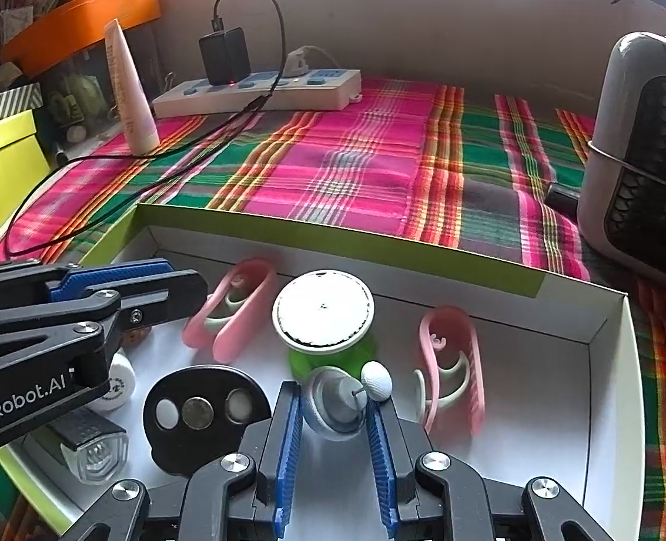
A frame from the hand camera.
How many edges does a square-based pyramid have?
A square-based pyramid has eight edges.

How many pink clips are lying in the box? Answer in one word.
Two

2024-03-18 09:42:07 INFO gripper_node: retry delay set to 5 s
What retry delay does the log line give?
The log line gives a retry delay of 5 s.

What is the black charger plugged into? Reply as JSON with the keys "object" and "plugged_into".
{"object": "black charger", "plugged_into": "white power strip"}

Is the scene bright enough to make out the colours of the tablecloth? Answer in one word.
Yes

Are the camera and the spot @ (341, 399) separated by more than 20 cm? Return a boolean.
false

